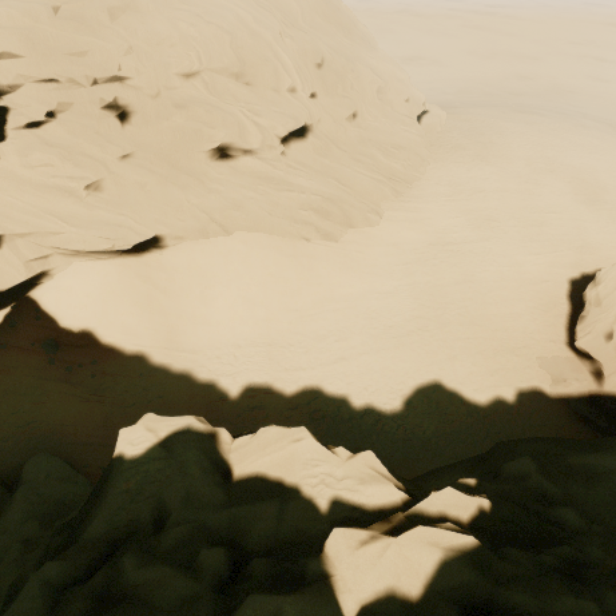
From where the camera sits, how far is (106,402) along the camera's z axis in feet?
65.9

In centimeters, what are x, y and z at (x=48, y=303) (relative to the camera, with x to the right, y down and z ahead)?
(-1258, -12, 2201)

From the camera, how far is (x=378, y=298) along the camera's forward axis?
85.7 ft

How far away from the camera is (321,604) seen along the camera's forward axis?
500 cm

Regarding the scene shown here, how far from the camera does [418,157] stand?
34177 mm

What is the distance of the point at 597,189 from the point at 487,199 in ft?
36.0

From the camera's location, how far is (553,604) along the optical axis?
19.2 ft

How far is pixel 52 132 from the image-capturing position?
2186 cm

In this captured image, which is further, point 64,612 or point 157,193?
point 157,193

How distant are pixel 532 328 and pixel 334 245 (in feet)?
43.3

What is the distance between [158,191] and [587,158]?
36946 mm

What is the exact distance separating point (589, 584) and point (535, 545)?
134 cm

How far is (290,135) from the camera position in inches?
1094

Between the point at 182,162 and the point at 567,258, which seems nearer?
the point at 182,162

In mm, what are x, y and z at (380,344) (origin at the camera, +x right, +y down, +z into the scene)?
(4212, 2111, 24215)

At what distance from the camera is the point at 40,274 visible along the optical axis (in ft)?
73.5

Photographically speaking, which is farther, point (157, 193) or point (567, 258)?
point (567, 258)

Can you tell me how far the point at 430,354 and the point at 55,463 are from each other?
1810cm

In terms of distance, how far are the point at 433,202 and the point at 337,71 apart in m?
11.4

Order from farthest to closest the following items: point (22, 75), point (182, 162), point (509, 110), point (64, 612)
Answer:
point (509, 110) > point (182, 162) > point (22, 75) > point (64, 612)

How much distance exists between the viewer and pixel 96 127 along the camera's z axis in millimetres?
22533

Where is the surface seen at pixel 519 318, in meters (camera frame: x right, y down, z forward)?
(12.98, 0.68, 25.27)

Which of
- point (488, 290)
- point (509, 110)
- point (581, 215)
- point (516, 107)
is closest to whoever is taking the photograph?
point (488, 290)
